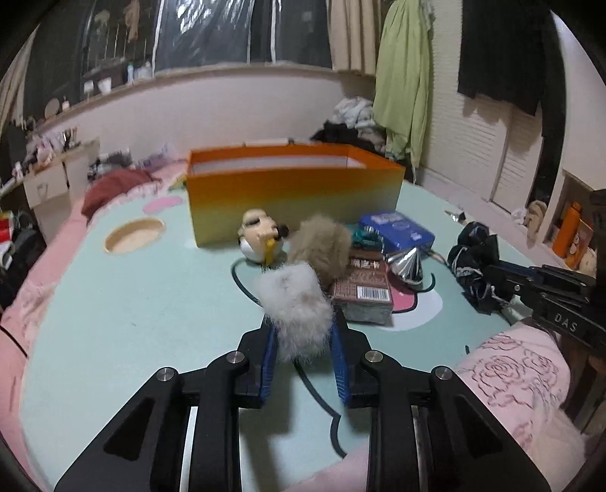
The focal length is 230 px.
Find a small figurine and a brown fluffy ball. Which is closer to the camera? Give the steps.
Small figurine: at (260, 234), depth ≈ 17.1 cm
Brown fluffy ball: at (322, 241), depth ≈ 14.2 cm
Comparison: 14.2 < 17.1
Closer: brown fluffy ball
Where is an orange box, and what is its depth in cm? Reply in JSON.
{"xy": [295, 181], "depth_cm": 19.5}
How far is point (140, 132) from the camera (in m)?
1.02
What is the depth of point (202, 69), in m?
0.94
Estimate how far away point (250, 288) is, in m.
0.16
